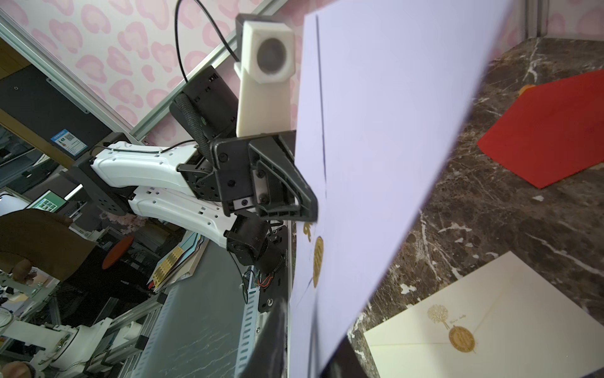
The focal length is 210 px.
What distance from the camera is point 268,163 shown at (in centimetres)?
15.0

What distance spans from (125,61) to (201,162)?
48.9 centimetres

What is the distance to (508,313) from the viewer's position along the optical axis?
0.24m

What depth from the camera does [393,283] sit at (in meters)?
0.34

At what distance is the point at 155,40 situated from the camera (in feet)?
1.71

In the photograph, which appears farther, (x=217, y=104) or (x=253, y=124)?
(x=217, y=104)

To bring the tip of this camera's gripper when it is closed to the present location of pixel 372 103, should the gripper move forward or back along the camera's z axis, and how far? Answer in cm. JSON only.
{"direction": "back", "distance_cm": 5.0}

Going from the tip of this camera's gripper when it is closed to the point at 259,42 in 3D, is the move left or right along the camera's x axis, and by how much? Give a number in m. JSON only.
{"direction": "left", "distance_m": 0.026}

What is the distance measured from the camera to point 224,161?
16.4 cm

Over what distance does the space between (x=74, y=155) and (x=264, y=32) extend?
0.88m

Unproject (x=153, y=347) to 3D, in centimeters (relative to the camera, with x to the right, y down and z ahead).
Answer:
(-39.9, 40.1, 57.5)

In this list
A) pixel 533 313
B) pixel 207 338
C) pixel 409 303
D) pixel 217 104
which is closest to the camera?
pixel 217 104

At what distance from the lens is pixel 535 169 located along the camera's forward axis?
31.6 cm

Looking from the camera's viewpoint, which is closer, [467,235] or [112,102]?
[467,235]

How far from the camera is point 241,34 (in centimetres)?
14.4

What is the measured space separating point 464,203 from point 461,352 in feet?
0.67

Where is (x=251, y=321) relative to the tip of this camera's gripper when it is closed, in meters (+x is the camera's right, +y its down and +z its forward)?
(-0.101, 0.206, 0.347)

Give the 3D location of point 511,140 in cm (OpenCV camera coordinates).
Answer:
(36.6, -8.0, 36.5)

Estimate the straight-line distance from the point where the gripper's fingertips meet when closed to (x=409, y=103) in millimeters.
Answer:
89

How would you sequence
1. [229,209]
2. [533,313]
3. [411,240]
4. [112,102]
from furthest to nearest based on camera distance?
[112,102] > [411,240] > [533,313] > [229,209]

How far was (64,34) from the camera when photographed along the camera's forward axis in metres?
0.51

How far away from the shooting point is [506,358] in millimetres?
223

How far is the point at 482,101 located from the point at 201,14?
66.9cm

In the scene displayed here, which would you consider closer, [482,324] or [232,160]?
[232,160]

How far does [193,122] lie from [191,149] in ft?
0.31

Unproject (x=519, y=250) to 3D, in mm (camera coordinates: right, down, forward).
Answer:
(283, 74, 272)

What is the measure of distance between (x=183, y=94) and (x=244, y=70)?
89mm
